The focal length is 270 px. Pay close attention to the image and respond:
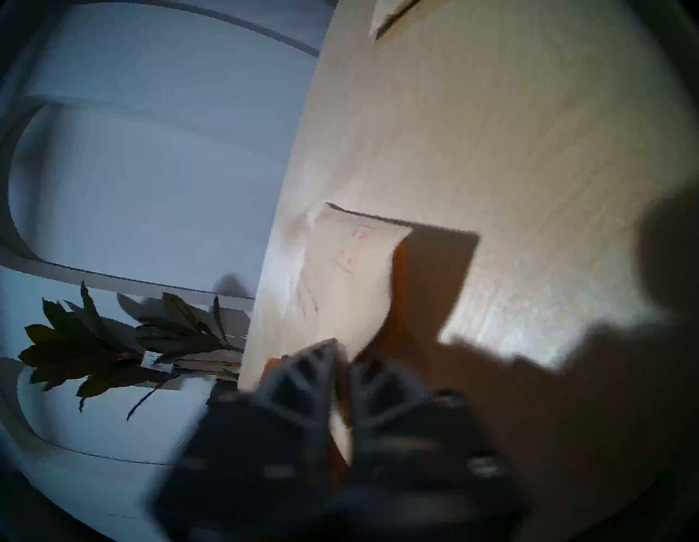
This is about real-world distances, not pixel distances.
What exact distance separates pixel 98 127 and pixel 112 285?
2.501 ft

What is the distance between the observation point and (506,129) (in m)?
0.094

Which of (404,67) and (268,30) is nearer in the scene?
(404,67)

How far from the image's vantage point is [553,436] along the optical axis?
62 mm

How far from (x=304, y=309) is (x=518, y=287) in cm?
18.5

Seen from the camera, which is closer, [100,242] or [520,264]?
[520,264]

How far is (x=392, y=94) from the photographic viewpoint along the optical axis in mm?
172

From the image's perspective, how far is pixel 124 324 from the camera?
1.088 m

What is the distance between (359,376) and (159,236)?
1499 mm

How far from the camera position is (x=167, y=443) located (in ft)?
4.834

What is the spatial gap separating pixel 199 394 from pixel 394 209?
5.848 ft

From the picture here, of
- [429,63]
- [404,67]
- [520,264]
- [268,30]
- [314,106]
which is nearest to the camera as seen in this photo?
[520,264]

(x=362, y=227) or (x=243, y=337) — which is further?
(x=243, y=337)

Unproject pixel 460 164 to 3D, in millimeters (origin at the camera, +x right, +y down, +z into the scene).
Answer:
(51, -46, 112)

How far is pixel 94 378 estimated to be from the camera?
2.787 ft

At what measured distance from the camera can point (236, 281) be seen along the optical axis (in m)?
1.463

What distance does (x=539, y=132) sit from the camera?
0.081 meters

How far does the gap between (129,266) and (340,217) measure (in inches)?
58.90

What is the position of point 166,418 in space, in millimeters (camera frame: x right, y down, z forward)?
(-1090, 906, 1427)

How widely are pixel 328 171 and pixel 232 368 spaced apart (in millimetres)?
1254

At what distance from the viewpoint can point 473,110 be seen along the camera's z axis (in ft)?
0.360

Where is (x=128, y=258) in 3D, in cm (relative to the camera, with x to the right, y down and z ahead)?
(-109.2, -5.8, 120.4)

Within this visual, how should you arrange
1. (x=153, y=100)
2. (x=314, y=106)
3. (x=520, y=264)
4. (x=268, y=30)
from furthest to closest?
(x=268, y=30) > (x=153, y=100) > (x=314, y=106) > (x=520, y=264)
